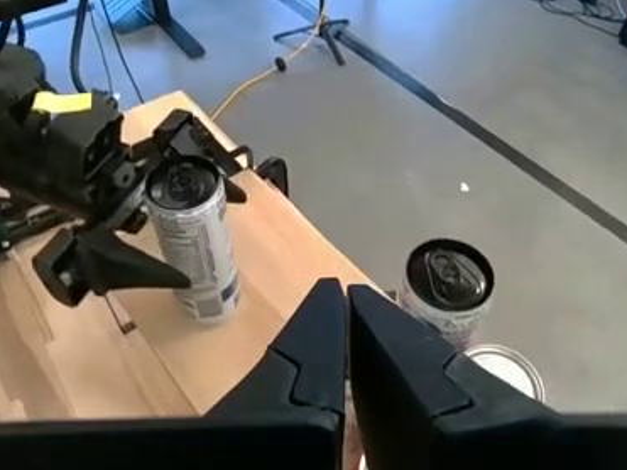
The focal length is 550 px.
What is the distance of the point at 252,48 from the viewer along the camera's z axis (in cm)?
256.6

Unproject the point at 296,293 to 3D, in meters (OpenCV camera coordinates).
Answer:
(-0.016, 0.054, 0.514)

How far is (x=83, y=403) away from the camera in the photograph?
1.960 feet

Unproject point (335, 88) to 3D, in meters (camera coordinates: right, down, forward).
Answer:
(0.096, -0.641, 2.377)

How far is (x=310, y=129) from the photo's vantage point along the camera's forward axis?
2.209 m

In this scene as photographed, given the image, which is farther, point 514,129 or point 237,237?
point 514,129

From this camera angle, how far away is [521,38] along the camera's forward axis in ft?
8.672

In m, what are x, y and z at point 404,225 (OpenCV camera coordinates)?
(0.311, -0.033, 1.881)

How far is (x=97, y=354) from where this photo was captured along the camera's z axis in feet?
2.080

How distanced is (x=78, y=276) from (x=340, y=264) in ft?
0.797

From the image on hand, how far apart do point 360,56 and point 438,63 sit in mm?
360

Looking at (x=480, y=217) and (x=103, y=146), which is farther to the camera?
(x=480, y=217)

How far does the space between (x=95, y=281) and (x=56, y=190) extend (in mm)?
82

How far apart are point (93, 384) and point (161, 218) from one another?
0.318 meters

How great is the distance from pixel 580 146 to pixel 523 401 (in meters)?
2.336

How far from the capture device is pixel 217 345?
1.572 feet

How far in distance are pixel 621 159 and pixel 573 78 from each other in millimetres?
537

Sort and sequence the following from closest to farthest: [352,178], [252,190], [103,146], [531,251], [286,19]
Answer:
[103,146]
[252,190]
[531,251]
[352,178]
[286,19]

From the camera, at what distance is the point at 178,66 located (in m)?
2.468

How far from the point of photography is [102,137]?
393 millimetres

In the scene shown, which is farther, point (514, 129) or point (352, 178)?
point (514, 129)

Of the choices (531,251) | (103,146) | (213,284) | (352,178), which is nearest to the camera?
(103,146)

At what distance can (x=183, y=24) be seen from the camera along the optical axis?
2.711 meters
